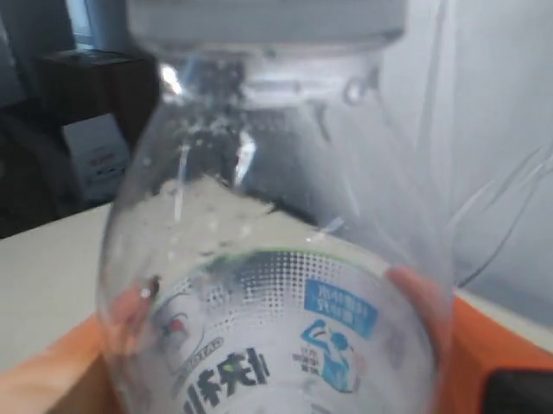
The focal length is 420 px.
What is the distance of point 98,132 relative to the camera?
1773 mm

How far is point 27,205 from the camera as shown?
1.935m

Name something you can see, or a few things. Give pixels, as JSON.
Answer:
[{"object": "bottle", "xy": [276, 285]}]

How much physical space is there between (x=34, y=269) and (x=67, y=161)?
118.7 centimetres

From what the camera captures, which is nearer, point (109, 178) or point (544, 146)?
point (544, 146)

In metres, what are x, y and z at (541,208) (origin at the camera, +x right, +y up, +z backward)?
(0.326, -0.025, -0.527)

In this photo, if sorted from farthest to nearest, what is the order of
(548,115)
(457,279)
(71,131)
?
(71,131)
(457,279)
(548,115)

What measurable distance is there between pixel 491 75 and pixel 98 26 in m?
2.043

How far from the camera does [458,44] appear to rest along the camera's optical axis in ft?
1.760

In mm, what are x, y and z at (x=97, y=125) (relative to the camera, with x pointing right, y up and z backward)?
(-734, 260, -1766)

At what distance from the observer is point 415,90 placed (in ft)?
1.956

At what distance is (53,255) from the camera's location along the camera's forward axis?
2.308 feet

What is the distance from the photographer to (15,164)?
2.143 m

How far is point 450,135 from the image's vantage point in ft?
1.895

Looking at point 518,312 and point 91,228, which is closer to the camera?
point 518,312

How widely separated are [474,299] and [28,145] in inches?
79.09

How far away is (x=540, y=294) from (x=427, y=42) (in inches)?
14.29

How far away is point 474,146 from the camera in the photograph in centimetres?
55.8
